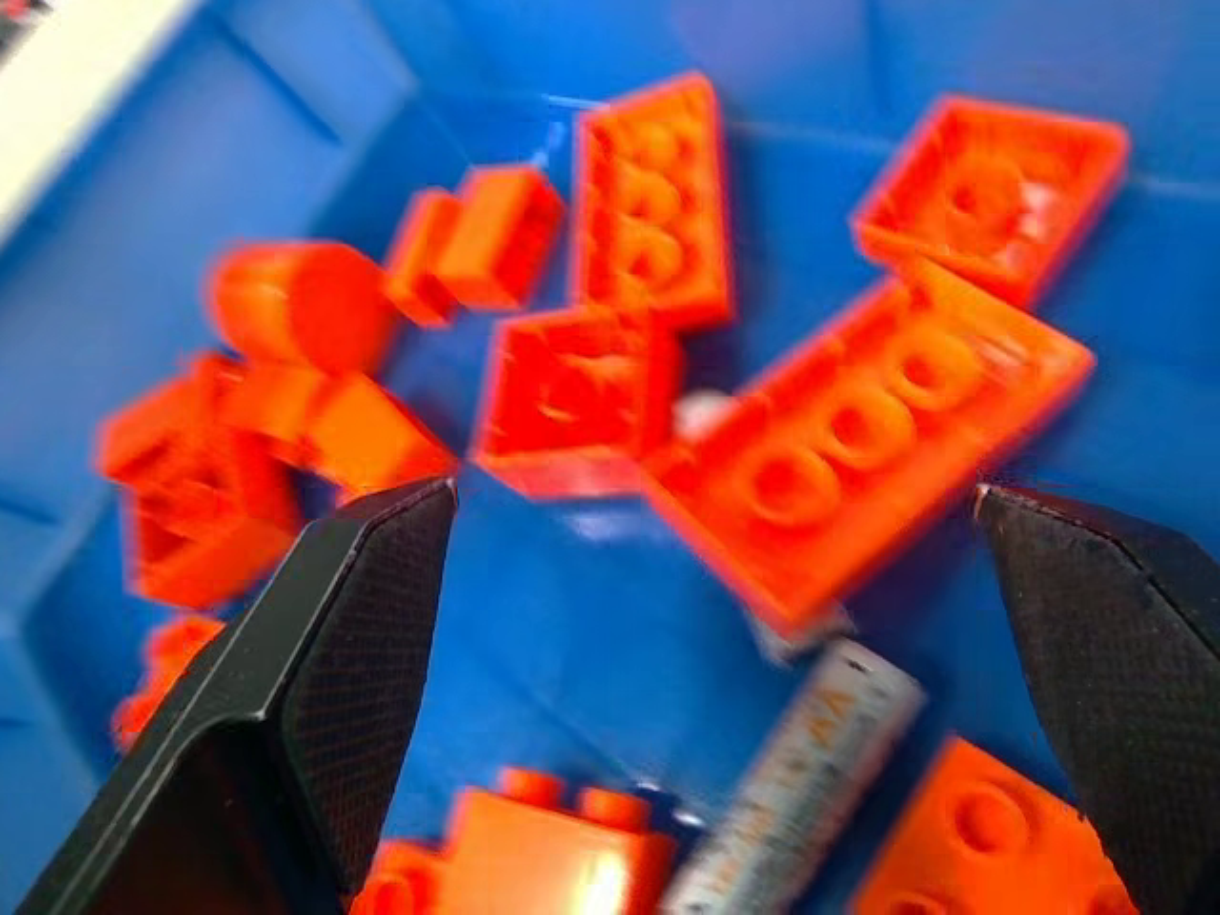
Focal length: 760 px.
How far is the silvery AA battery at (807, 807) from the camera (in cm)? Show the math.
True span ~ 1.5 cm
Endpoints: (749, 769), (840, 828)
Apparent span = sqrt((840 - 749)**2 + (828 - 769)**2) = 108 px
Depth = focal length * true span / apparent span = 760 * 1.5 / 108 = 10.6 cm
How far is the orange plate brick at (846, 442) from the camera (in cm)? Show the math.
True span ~ 5.8 cm
Endpoints: (709, 564), (1003, 304)
Apparent span = sqrt((1003 - 709)**2 + (564 - 304)**2) = 392 px
Depth = focal length * true span / apparent span = 760 * 5.8 / 392 = 11.2 cm
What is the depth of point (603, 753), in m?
0.126
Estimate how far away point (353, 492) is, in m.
0.156
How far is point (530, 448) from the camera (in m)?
0.138
